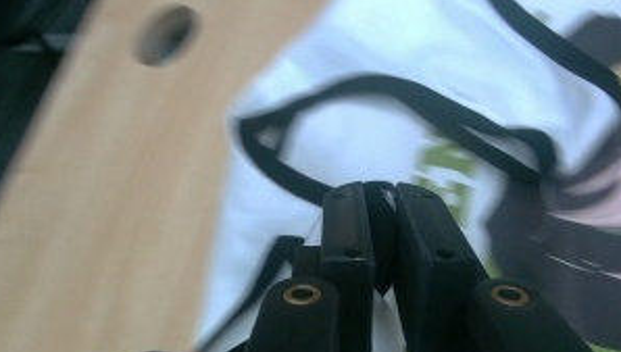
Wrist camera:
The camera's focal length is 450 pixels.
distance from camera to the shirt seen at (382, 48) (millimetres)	227
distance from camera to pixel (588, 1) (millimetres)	195
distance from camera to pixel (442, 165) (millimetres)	194
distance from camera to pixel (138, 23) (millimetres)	326
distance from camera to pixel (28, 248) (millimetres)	281
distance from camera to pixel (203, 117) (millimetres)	265
